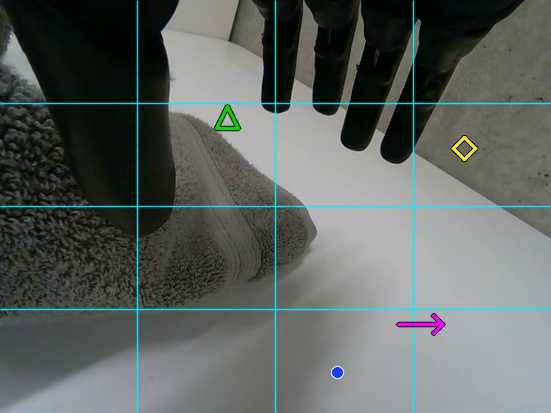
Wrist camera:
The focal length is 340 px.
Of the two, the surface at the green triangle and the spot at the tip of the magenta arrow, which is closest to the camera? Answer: Of the surface at the green triangle and the spot at the tip of the magenta arrow, the shallower in depth is the spot at the tip of the magenta arrow.
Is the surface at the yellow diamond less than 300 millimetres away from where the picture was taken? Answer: no
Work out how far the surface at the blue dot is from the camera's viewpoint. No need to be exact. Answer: Relative to the camera, the surface at the blue dot sits at a depth of 194 millimetres.
